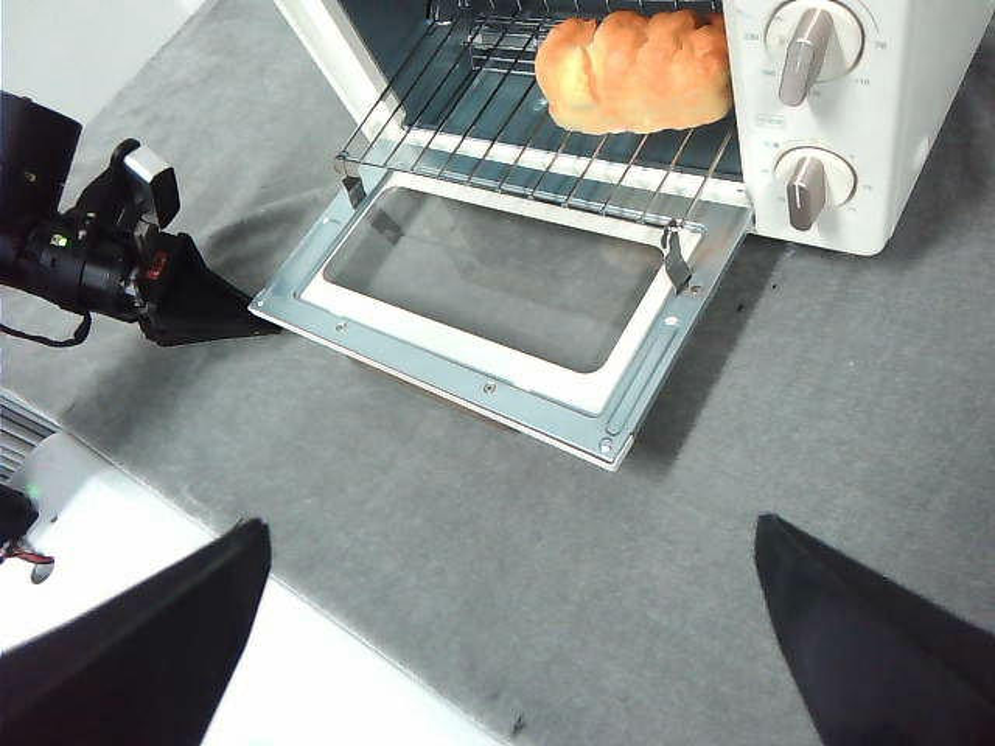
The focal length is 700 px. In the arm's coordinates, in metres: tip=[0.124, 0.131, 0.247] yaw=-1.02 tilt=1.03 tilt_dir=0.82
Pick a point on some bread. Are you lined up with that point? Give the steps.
Bread: pixel (635, 70)
Spot straight below the gripper: (721, 730)
Gap right in the image ≈ 0.022 m (measured parallel to the ground, though from here the point appears left of the landing spot)
Gap up in the image ≈ 0.269 m
Image right, in the arm's axes = (cos(yaw), sin(yaw)) = (cos(-1.02), sin(-1.02)) = (0.523, -0.852)
Image up, in the arm's axes = (-sin(yaw), cos(yaw)) = (0.852, 0.523)
Move = gap right × image right + gap up × image up = 0.022 × (0.523, -0.852) + 0.269 × (0.852, 0.523) = (0.241, 0.122) m
New position = tip + move = (0.124, 0.131) + (0.241, 0.122) = (0.365, 0.253) m
Distance to move = √(0.241² + 0.122²) = 0.270 m
Lined up (within 0.02 m)? 0.270 ≥ 0.02, so no
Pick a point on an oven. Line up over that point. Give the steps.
Oven: pixel (807, 108)
Spot straight below the gripper: (721, 730)
Gap right in the image ≈ 0.088 m
Gap up in the image ≈ 0.214 m
Image right, in the arm's axes = (cos(yaw), sin(yaw)) = (cos(-1.02), sin(-1.02)) = (0.523, -0.852)
Image up, in the arm's axes = (-sin(yaw), cos(yaw)) = (0.852, 0.523)
Move = gap right × image right + gap up × image up = 0.088 × (0.523, -0.852) + 0.214 × (0.852, 0.523) = (0.228, 0.037) m
New position = tip + move = (0.124, 0.131) + (0.228, 0.037) = (0.352, 0.168) m
Distance to move = √(0.228² + 0.037²) = 0.231 m
Lined up to begin with (within 0.02 m)? 0.231 ≥ 0.02, so no
